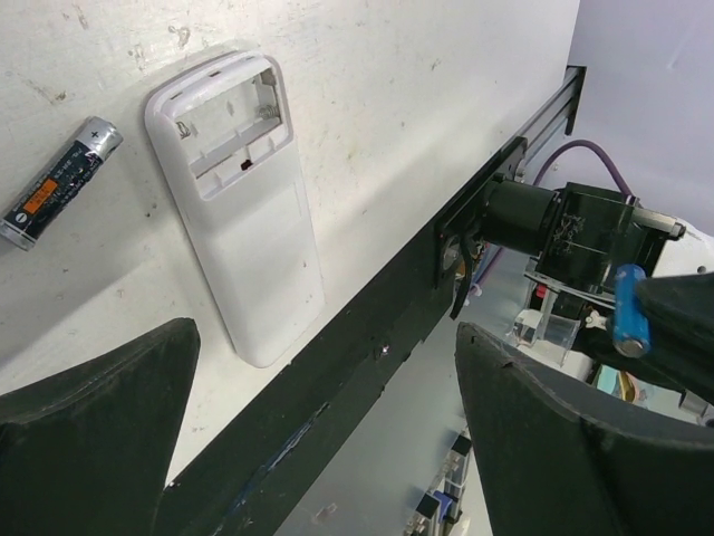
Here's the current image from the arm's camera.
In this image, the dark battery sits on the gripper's left.
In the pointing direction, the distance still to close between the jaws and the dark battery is 1.8 cm.
